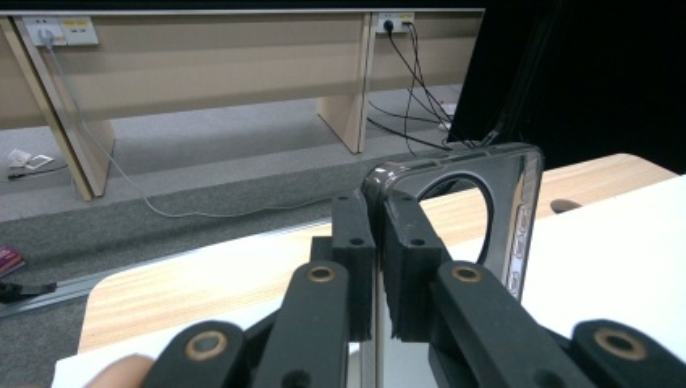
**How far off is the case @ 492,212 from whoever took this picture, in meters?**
Roughly 0.165 m.

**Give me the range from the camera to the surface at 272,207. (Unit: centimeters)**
147.5 cm.

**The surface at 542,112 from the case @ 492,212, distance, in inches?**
Straight line: 54.7 in.

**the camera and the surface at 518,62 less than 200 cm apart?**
yes

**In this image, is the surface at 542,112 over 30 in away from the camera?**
yes

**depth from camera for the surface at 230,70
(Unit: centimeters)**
Estimated at 139.5 cm.

